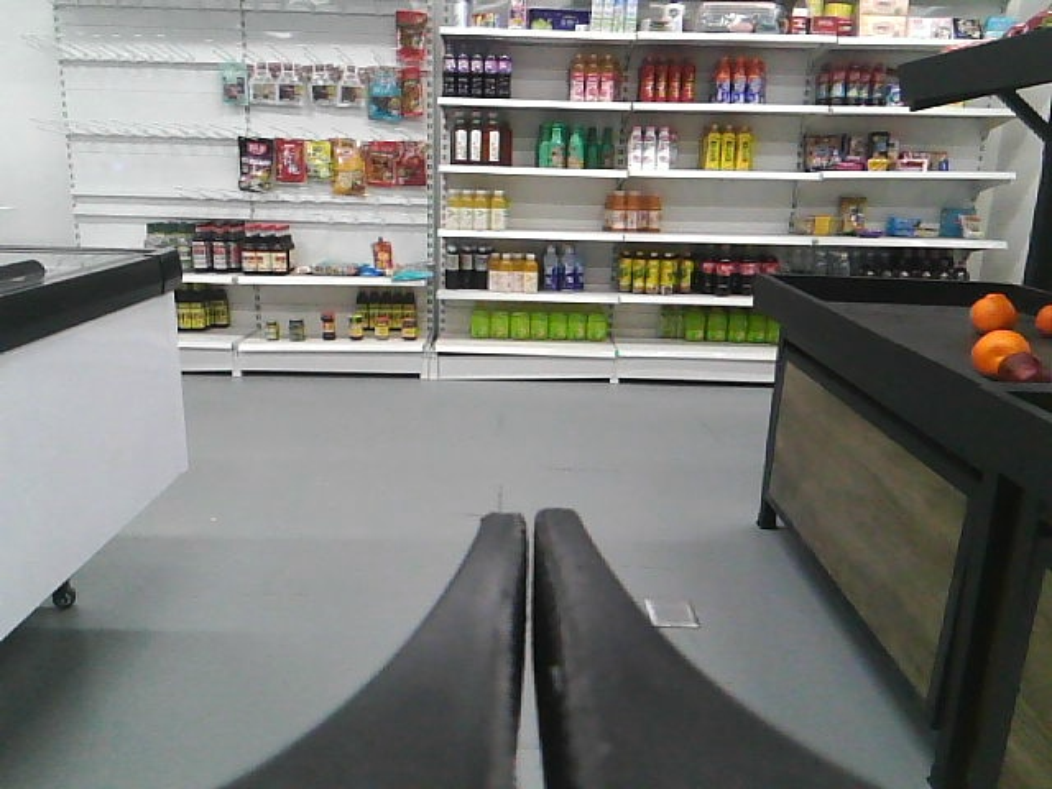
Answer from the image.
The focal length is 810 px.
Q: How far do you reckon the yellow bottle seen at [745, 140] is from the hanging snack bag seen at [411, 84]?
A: 1.598 metres.
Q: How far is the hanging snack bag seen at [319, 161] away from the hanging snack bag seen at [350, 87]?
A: 0.383 metres.
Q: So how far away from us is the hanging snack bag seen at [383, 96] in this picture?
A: 3.935 metres.
